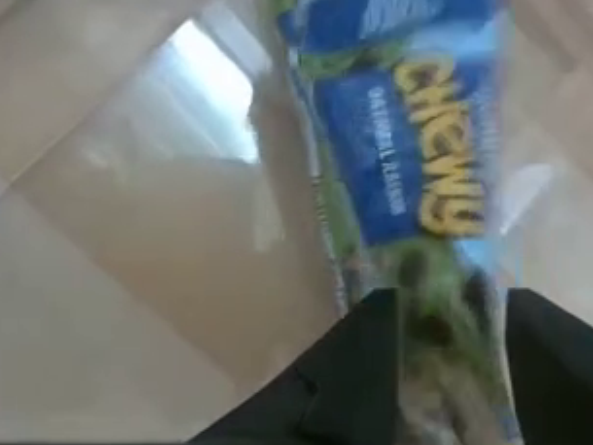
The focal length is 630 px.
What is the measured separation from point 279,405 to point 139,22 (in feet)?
0.388

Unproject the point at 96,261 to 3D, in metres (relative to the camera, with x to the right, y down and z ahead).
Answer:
(-0.046, 0.009, 0.157)

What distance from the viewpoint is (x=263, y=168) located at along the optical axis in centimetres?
16.3

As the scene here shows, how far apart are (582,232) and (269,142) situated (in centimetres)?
9.6

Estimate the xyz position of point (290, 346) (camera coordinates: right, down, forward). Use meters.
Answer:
(-0.001, 0.032, 0.165)

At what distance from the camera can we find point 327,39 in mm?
134

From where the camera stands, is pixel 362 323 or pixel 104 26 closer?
pixel 362 323

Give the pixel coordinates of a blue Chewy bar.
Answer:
(403, 125)

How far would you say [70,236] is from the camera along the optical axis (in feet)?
0.512

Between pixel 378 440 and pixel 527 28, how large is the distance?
14.1 cm

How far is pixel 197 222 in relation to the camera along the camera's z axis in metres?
0.161

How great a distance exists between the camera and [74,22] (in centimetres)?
15.5

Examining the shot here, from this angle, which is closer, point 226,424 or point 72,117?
point 226,424

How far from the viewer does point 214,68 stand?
0.527 feet

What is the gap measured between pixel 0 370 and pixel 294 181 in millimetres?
80

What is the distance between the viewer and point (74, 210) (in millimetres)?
156

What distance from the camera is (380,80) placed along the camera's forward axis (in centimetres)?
12.8
